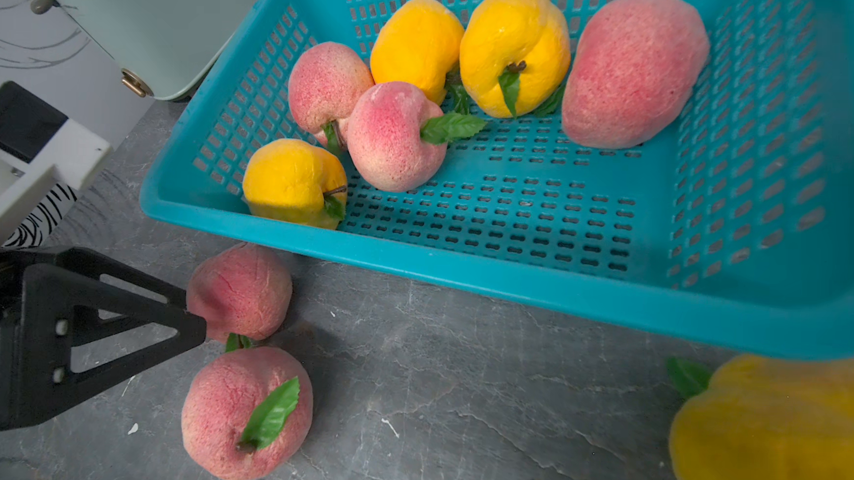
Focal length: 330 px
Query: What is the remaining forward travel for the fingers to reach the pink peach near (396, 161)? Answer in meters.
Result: 0.175 meters.
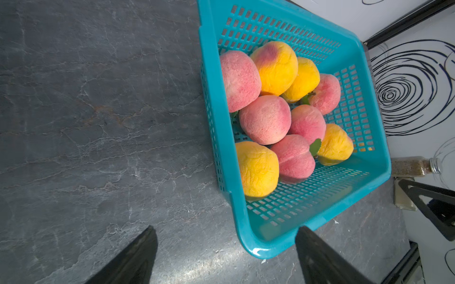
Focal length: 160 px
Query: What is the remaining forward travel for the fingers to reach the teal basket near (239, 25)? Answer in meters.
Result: 0.189 meters.
